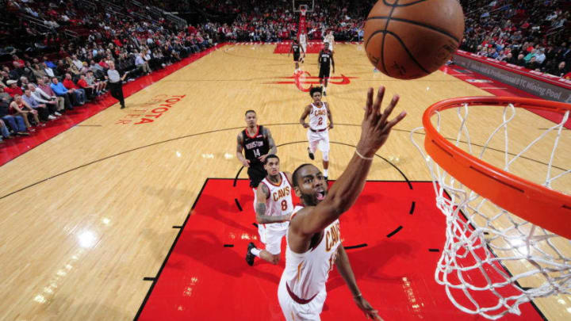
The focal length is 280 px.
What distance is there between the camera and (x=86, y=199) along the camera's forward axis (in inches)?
194

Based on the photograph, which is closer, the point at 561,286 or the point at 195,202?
the point at 561,286

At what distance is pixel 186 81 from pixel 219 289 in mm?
11211

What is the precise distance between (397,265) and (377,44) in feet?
9.01

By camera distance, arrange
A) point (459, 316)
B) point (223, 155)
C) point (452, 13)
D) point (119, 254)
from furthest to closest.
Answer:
point (223, 155), point (119, 254), point (459, 316), point (452, 13)

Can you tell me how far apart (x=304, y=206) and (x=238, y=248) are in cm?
227

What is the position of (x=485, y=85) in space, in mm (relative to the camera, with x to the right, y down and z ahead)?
(8234, -3098, 11648)

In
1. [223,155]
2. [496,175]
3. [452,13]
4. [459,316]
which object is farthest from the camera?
[223,155]

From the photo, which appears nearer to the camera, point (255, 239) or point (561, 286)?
point (561, 286)

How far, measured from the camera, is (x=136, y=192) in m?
5.09

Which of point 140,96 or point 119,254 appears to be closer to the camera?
point 119,254

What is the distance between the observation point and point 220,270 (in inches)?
138

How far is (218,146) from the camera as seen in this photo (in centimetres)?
669

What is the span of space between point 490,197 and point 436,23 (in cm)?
106

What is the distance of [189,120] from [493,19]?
869 inches

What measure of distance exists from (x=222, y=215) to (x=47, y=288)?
223 centimetres

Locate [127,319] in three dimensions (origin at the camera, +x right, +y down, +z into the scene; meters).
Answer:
(-1.66, 1.67, 2.98)

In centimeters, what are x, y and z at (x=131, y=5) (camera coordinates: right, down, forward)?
(-1308, -1312, 2403)

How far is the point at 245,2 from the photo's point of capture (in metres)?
31.2

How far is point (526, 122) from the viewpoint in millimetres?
7801

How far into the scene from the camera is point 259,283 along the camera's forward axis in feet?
10.9

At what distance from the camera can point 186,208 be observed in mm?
4613

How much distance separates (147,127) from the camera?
25.7 ft
